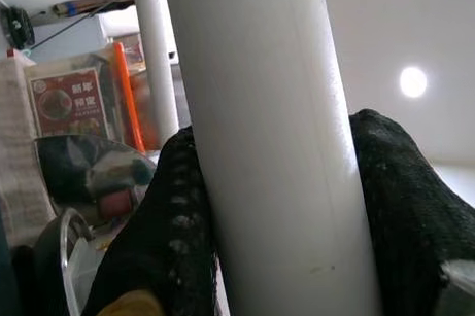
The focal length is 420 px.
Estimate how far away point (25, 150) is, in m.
1.021
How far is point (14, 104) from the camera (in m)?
1.028
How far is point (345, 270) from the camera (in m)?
0.067
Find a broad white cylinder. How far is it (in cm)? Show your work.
Position in the image: (266, 96)
Edges: (193, 130), (344, 101)
Span in pixels = √((344 - 193)² + (130 - 101)²) = 154 px
True span ≈ 2.7 cm
Depth = focal length · true span / span in pixels = 420 · 2.7 / 154 = 7.4 cm
